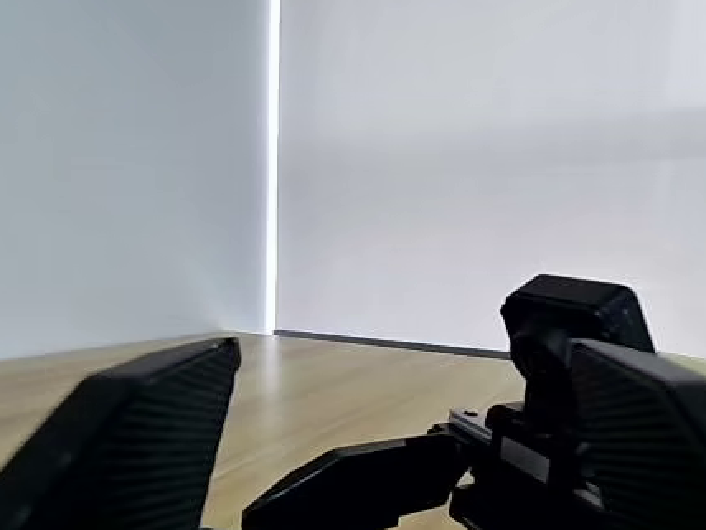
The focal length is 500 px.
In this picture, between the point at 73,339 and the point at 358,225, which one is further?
the point at 358,225

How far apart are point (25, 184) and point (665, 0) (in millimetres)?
875

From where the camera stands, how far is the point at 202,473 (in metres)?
0.082

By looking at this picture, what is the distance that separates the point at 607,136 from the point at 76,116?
730 mm

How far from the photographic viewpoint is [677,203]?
69.2 cm

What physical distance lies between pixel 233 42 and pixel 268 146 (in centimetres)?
17.5

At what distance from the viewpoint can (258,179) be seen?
94.7cm

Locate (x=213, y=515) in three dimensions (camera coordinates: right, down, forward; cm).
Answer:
(-8.9, 16.2, 32.1)

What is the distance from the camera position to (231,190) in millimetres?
904

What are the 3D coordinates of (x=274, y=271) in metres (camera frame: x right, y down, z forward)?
(-0.148, 0.014, 0.967)

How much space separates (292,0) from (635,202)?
67.0 cm

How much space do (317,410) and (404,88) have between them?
0.562 m

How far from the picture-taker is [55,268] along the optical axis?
681 mm

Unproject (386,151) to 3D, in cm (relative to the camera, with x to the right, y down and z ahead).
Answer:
(5.9, -19.4, 86.5)

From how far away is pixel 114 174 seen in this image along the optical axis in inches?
28.87

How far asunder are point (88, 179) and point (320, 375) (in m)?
0.404

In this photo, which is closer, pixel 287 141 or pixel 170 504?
pixel 170 504

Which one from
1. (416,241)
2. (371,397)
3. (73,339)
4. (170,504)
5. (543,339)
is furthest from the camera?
(416,241)

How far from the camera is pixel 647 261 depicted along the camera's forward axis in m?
0.711

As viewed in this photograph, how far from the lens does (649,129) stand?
0.703 meters

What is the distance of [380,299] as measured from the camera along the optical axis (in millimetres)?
887

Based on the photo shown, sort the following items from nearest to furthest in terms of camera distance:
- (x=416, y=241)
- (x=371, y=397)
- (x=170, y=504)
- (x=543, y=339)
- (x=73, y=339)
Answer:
(x=170, y=504) → (x=543, y=339) → (x=371, y=397) → (x=73, y=339) → (x=416, y=241)

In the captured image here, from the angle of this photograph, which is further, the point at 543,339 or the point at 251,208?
the point at 251,208
